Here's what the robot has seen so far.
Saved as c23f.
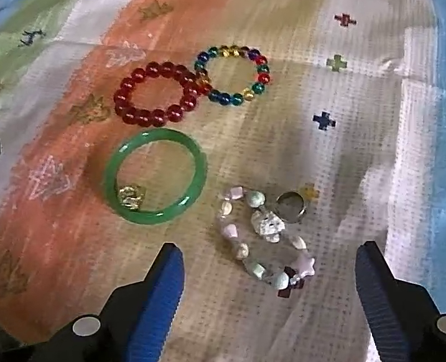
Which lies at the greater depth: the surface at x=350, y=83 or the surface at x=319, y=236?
the surface at x=350, y=83
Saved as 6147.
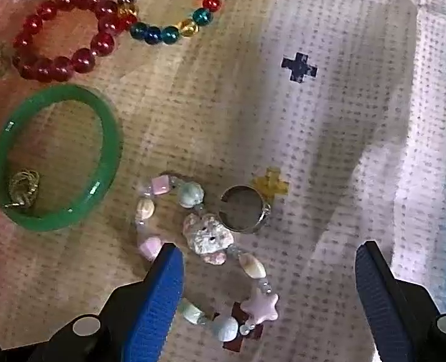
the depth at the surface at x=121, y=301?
approx. 3.7 inches
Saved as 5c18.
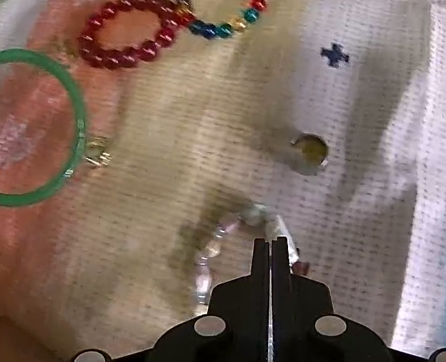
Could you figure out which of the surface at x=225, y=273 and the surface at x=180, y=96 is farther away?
the surface at x=180, y=96
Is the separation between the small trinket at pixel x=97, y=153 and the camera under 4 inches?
no
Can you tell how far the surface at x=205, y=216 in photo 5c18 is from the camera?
approx. 7.4 inches
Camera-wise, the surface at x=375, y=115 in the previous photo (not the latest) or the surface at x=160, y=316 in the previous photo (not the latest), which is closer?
the surface at x=160, y=316 in the previous photo (not the latest)
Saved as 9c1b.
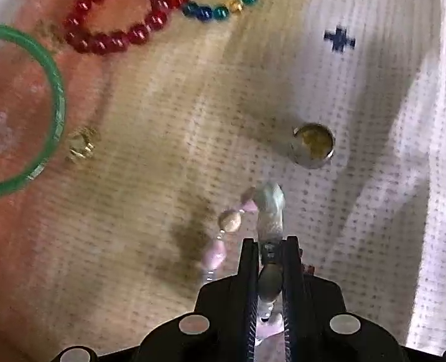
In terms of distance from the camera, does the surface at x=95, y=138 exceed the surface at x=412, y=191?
yes
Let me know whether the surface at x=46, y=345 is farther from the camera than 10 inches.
no
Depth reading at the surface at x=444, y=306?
approx. 5.3 inches
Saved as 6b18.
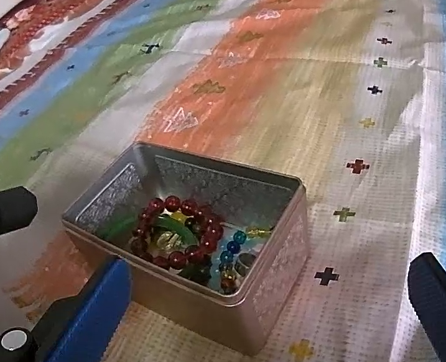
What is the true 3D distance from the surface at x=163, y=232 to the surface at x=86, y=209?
approx. 2.7 inches
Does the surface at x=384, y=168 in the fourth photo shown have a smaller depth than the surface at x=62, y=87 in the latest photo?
yes
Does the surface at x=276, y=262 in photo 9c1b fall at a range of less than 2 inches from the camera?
no
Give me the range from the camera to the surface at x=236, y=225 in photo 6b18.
approx. 11.6 inches
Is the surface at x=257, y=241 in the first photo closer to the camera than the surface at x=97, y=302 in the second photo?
no
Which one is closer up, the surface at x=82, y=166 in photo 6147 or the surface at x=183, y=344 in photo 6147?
the surface at x=183, y=344 in photo 6147
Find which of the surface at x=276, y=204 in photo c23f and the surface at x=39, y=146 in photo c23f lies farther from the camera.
the surface at x=39, y=146 in photo c23f
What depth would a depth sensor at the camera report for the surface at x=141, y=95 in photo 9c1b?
approx. 7.7 inches
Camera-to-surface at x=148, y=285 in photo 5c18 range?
approx. 7.2 inches
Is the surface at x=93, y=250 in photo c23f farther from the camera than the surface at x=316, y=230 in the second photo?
yes
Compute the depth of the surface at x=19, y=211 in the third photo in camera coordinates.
approx. 8.5 inches
